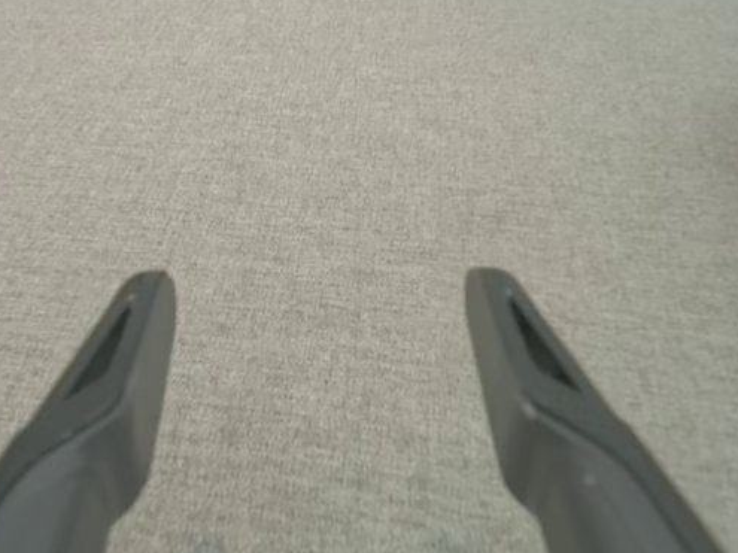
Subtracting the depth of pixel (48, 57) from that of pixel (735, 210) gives -58 mm.
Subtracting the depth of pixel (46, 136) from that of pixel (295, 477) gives -81 mm.
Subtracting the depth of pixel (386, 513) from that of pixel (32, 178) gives 69 mm.
